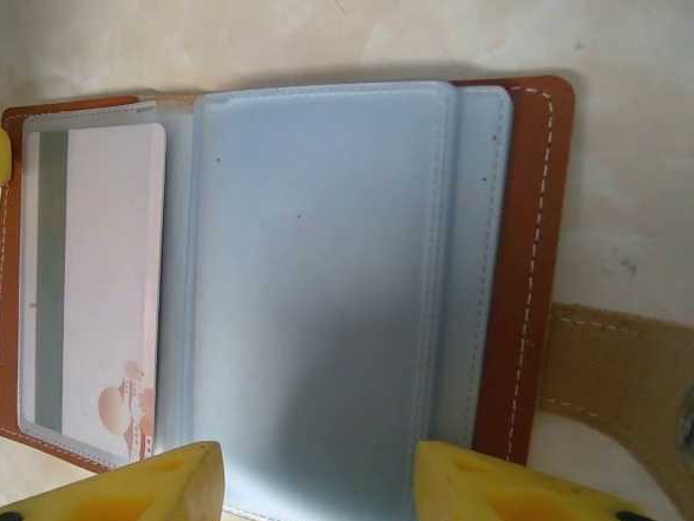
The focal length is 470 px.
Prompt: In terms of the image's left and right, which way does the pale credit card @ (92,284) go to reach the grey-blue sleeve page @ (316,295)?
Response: right

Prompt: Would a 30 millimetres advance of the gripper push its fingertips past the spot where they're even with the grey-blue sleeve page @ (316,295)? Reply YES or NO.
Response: YES

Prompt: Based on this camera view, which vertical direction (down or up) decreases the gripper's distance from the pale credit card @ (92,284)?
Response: up

